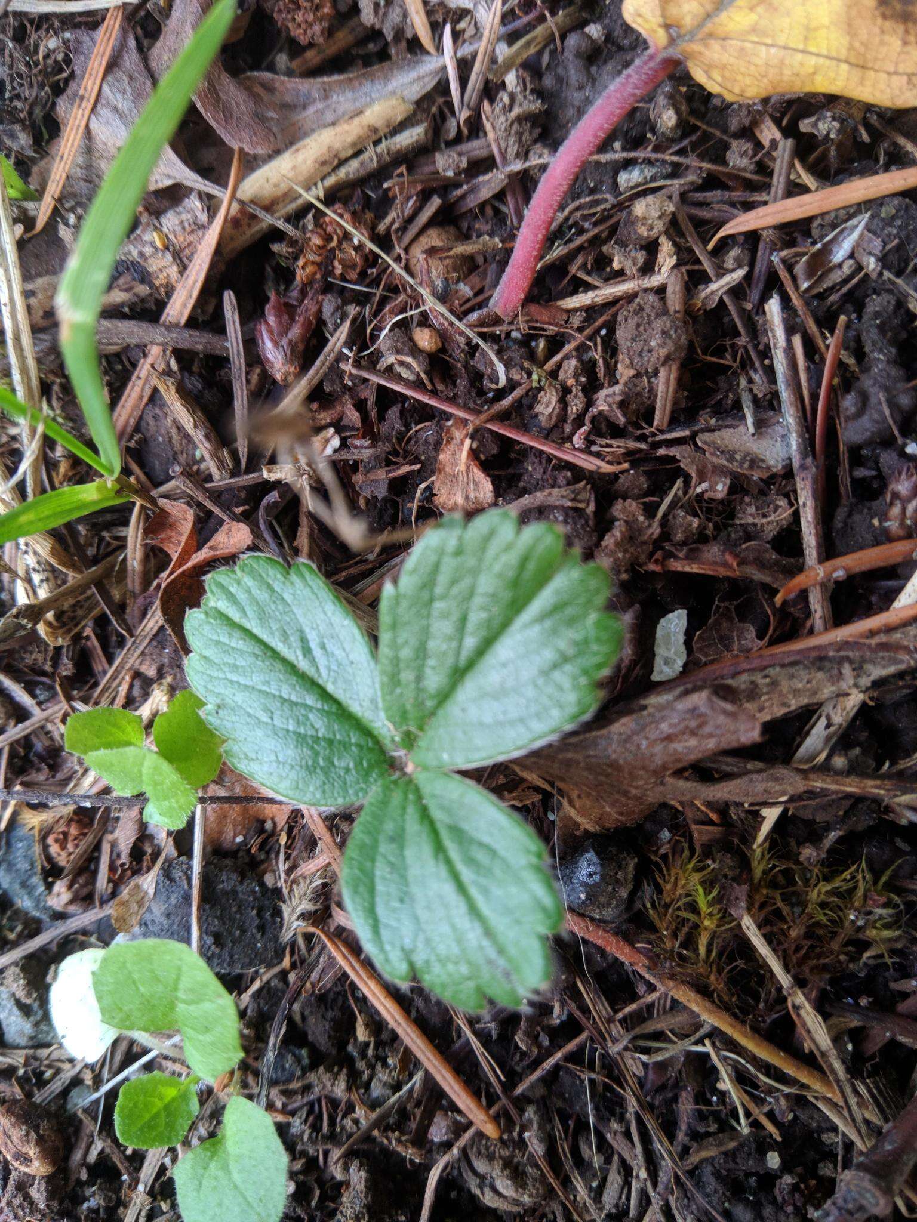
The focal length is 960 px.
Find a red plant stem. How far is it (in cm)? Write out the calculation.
Location: (571, 169)
Endpoints: (491, 306), (654, 46)
Span in the image = √((654 - 491)² + (306 - 46)²) = 307 px
Real span ≈ 2.9 cm
Distance = focal length × real span / span in the image = 960 × 2.9 / 307 = 9.1 cm
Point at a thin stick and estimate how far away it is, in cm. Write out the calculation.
Location: (799, 457)
Endpoints: (774, 293), (825, 628)
Span in the image = √((825 - 774)² + (628 - 293)²) = 339 px
Real span ≈ 3.2 cm
Distance = focal length × real span / span in the image = 960 × 3.2 / 339 = 9.1 cm
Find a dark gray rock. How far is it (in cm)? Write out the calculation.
Location: (220, 914)
Endpoints: (156, 892), (279, 936)
Span in the image = √((279 - 156)² + (936 - 892)²) = 131 px
Real span ≈ 1.4 cm
Distance = focal length × real span / span in the image = 960 × 1.4 / 131 = 10.3 cm
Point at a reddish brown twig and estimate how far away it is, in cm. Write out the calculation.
Location: (176, 311)
Endpoints: (120, 438), (240, 149)
Span in the image = √((240 - 120)² + (438 - 149)²) = 313 px
Real span ≈ 3.5 cm
Distance = focal length × real span / span in the image = 960 × 3.5 / 313 = 10.7 cm
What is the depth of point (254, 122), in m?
0.107
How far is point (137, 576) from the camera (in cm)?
11.1
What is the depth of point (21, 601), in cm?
11.2
